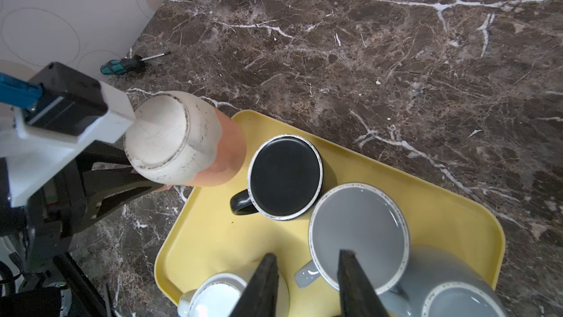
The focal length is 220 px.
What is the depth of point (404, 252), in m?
0.153
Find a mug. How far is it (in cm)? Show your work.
Location: (286, 168)
Edges: (265, 215), (305, 139)
Apparent size = √((305 - 265)² + (215 - 139)²) = 86 px
True size ≈ 7.9 cm
Depth = focal length · true size / apparent size = 220 · 7.9 / 86 = 20.2 cm
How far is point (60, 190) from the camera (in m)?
0.164
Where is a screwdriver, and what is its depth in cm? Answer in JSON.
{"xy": [118, 66], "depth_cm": 46.6}
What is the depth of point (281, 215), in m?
0.201
